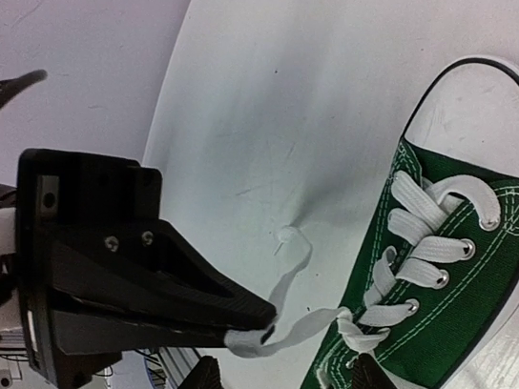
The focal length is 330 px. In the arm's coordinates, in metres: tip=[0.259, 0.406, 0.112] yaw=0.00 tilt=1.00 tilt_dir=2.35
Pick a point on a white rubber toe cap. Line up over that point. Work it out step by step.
White rubber toe cap: at (472, 118)
Going straight down, the gripper lands at: (379, 338)
Error right in the picture: about 0.043 m
Error up in the picture: about 0.091 m
Picture right, in the arm's axes = (cos(yaw), sin(yaw)) = (cos(0.00), sin(0.00)) = (1.000, 0.000)
Picture up, in the arm's axes = (-sin(yaw), cos(yaw)) = (0.000, 1.000)
Move = error right * picture right + error up * picture up = 0.043 * (1.000, 0.000) + 0.091 * (0.000, 1.000) = (0.043, 0.091) m
Target = tip + move = (0.259, 0.406) + (0.043, 0.091) = (0.302, 0.497) m
Length of the move = sqrt(0.043^2 + 0.091^2) = 0.101 m
Lined up already (within 0.02 m)? 0.101 >= 0.02, so no
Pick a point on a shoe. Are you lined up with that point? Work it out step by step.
Shoe: at (451, 255)
Going straight down, the gripper lands at: (379, 338)
Error right in the picture: about 0.027 m
Error up in the picture: about 0.034 m
Picture right, in the arm's axes = (cos(yaw), sin(yaw)) = (cos(0.00), sin(0.00)) = (1.000, 0.000)
Picture up, in the arm's axes = (-sin(yaw), cos(yaw)) = (0.000, 1.000)
Move = error right * picture right + error up * picture up = 0.027 * (1.000, 0.000) + 0.034 * (0.000, 1.000) = (0.027, 0.034) m
Target = tip + move = (0.259, 0.406) + (0.027, 0.034) = (0.286, 0.440) m
Length of the move = sqrt(0.027^2 + 0.034^2) = 0.043 m
Lined up (within 0.02 m)? 0.043 >= 0.02, so no
